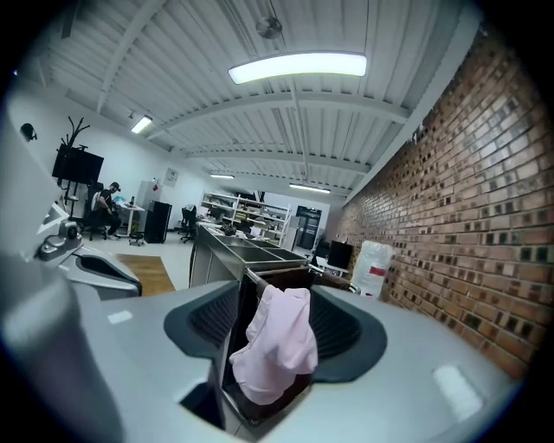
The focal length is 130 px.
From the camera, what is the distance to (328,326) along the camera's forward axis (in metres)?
0.067

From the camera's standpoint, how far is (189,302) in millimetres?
52

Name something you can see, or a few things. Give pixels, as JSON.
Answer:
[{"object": "garment", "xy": [277, 345]}, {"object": "cart rail", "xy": [252, 275]}]

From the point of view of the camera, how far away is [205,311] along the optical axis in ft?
0.185
